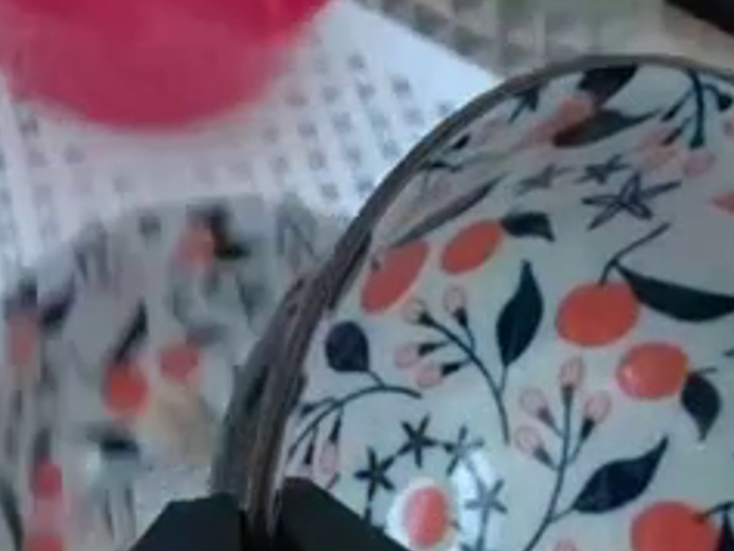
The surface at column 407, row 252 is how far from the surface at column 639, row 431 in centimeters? My estimate is 5.5 cm.
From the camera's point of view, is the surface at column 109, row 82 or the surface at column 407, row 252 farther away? It's the surface at column 109, row 82.
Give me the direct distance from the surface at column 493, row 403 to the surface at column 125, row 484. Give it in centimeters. About 7.6 cm.
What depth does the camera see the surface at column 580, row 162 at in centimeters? The depth is 16.3 cm.
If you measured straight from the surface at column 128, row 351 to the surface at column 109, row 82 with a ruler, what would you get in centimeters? I'd say 9.1 cm.
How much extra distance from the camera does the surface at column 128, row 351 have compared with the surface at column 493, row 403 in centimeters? The surface at column 128, row 351 sits 3.1 cm further back.
